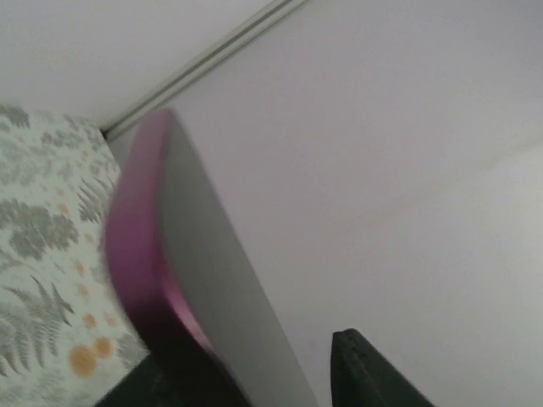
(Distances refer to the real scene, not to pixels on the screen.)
point <443, 400> / point <323, 354> distance:
22.6cm.
est. distance point <339, 290> to point <440, 154>:
30.3cm.
point <365, 207> observed depth:
75.0cm.
estimated 3D distance, point <326, 358> to point <365, 207>:
29.8cm.
point <326, 358> camera distance:
78.8cm.
point <323, 354> observed depth:
78.8cm.
